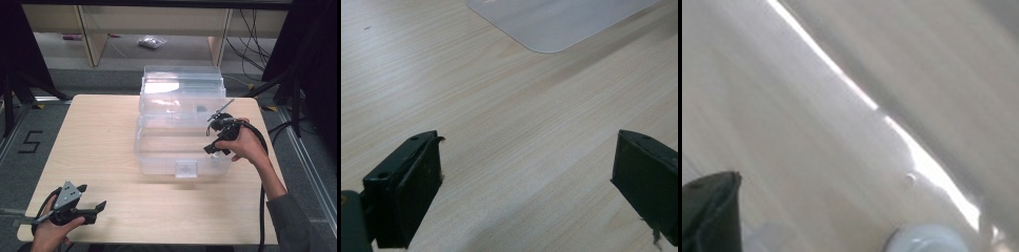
closest between the surface at 695,221 and the surface at 706,149 = surface at 695,221
depth of the surface at 994,47 (centimeters) = 23.1
the surface at 949,178 z-depth (centimeters) = 21.9
range to the surface at 943,5 (centimeters) = 23.3
lens-to-surface at 718,98 distance (centimeters) = 22.3
the surface at 803,161 depth (from camera) (centimeters) = 21.9
